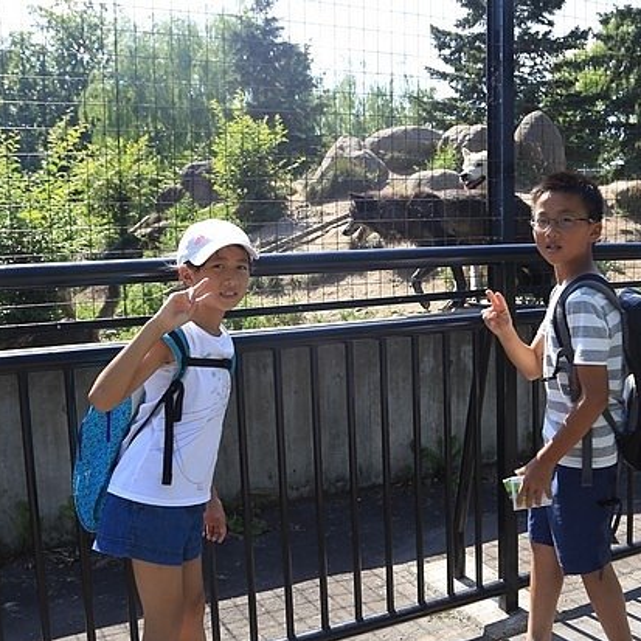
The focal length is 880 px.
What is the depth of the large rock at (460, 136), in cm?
650.8
